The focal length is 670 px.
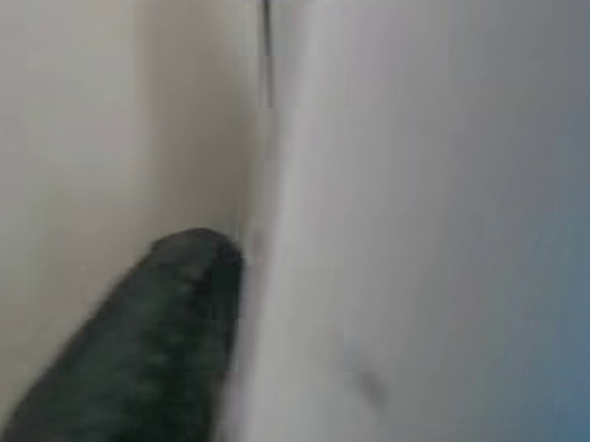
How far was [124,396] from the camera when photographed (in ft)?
0.215

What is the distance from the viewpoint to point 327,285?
0.200 ft

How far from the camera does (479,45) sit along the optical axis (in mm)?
51

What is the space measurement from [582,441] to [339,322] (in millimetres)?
26

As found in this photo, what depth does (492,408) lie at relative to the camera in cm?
6.1

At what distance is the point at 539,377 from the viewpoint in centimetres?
5.9

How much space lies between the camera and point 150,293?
0.253 feet

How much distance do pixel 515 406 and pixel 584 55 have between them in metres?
0.032

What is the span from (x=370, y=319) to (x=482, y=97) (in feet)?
0.071

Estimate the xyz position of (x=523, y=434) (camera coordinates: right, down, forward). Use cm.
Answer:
(2.1, 2.0, 6.2)

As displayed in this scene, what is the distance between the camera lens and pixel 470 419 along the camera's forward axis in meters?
0.061

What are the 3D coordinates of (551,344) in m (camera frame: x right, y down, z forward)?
(0.023, 0.011, 0.058)

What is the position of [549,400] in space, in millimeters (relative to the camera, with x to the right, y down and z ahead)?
(23, 16, 60)

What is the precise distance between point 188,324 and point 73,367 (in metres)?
0.014

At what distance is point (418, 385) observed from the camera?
0.060 meters

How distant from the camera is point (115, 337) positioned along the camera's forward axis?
0.222ft
